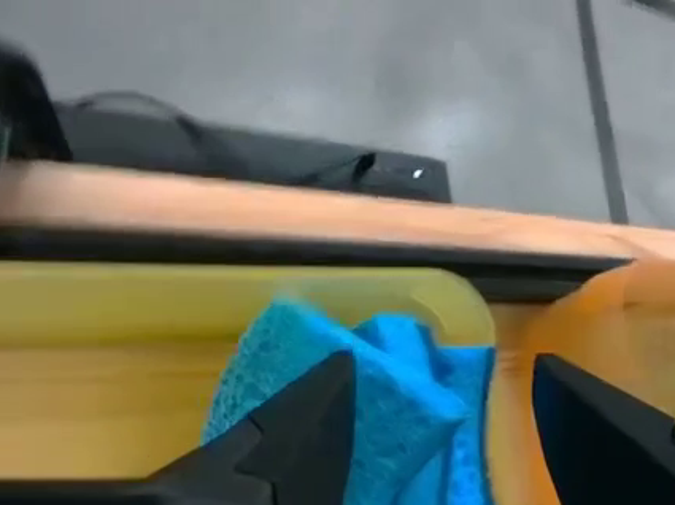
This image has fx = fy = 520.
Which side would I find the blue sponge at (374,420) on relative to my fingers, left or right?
Left for the blue sponge at (374,420).
